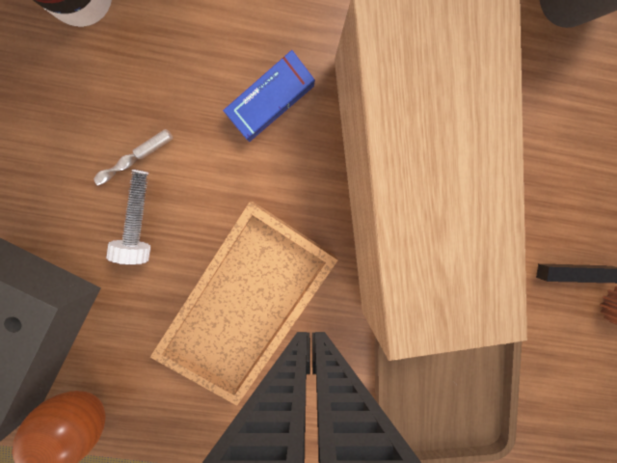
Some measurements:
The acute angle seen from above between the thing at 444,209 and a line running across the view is 82 degrees.
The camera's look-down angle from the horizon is 82 degrees.
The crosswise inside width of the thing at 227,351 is 71 mm.
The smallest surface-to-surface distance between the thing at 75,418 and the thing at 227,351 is 62 mm.
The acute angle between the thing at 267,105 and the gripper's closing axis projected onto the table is 39 degrees.
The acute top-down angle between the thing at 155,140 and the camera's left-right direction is 32 degrees.
